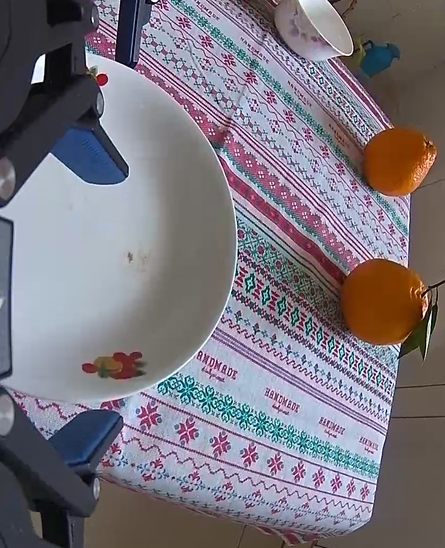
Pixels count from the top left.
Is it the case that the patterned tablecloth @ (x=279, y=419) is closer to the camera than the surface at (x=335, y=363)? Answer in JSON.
{"result": true}
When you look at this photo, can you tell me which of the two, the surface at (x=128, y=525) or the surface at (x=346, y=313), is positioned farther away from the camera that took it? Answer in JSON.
{"result": "surface at (x=128, y=525)"}
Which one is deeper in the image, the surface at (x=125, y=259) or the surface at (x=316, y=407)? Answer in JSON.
{"result": "surface at (x=316, y=407)"}
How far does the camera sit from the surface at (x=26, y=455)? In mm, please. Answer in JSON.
{"result_mm": 59}
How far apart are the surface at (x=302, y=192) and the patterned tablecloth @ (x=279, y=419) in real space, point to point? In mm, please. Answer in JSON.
{"result_mm": 201}
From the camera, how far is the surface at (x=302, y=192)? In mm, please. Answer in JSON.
{"result_mm": 361}
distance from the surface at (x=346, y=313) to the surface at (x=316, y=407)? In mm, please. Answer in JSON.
{"result_mm": 90}
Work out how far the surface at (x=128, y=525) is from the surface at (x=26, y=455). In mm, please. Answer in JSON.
{"result_mm": 832}
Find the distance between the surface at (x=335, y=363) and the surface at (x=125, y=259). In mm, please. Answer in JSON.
{"result_mm": 228}
